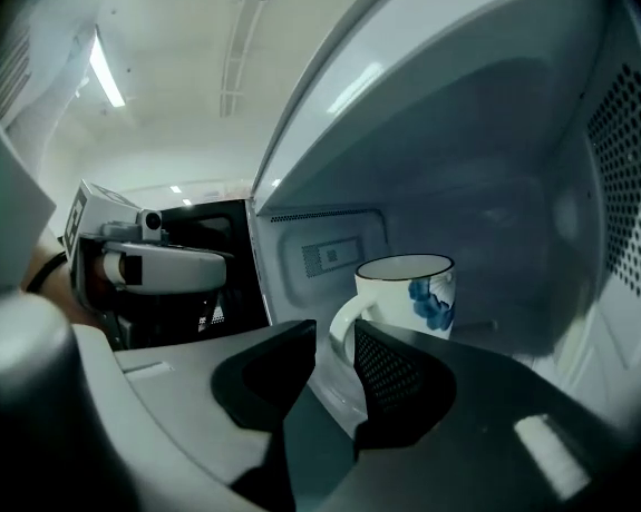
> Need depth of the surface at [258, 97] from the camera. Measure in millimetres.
That's 2130 millimetres.
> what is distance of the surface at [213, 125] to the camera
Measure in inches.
Around 90.4 inches.
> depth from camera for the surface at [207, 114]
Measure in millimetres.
The surface at [207, 114] sits about 2126 millimetres away.
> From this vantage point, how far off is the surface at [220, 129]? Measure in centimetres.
Around 238.9 centimetres.
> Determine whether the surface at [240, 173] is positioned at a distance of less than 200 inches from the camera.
yes
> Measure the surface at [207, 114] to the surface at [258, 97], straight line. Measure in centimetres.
I get 97.1 centimetres.
